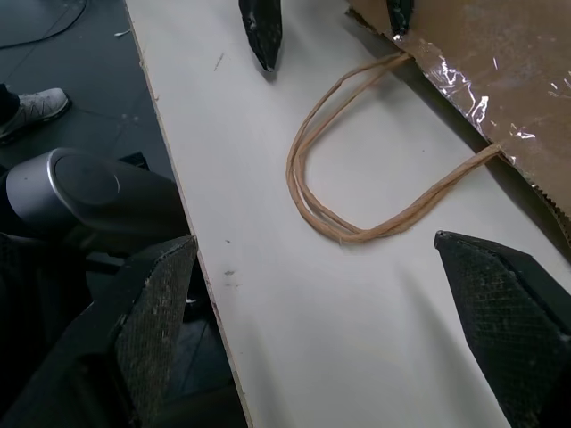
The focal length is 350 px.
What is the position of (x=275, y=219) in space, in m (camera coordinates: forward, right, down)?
(0.166, -0.003, 0.002)

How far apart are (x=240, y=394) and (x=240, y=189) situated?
3.58 inches

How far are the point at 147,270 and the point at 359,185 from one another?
0.122 meters

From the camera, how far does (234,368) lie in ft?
0.461

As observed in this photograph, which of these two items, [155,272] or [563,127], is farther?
[563,127]

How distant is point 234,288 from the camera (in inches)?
6.04

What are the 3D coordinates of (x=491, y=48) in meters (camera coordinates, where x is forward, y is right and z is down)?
(0.165, 0.100, -0.080)

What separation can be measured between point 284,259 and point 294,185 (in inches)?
1.48

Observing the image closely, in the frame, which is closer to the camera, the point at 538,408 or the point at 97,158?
the point at 538,408

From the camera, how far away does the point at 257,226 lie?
165mm

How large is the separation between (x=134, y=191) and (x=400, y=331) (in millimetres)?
315

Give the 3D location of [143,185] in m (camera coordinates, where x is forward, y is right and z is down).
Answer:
(0.388, -0.153, -0.032)

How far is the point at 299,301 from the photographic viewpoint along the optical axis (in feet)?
0.493

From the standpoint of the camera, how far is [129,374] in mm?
61

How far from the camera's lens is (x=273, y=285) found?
15.3cm

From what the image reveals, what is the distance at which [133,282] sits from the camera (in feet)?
0.230

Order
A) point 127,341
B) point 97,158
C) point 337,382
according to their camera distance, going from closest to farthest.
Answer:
1. point 127,341
2. point 337,382
3. point 97,158

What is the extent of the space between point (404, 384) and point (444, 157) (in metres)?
0.110

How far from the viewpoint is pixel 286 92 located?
198 millimetres

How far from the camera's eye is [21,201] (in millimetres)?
320

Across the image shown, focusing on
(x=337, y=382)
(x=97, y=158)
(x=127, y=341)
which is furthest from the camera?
(x=97, y=158)

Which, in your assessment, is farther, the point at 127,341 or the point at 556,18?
the point at 556,18

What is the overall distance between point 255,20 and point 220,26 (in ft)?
0.150
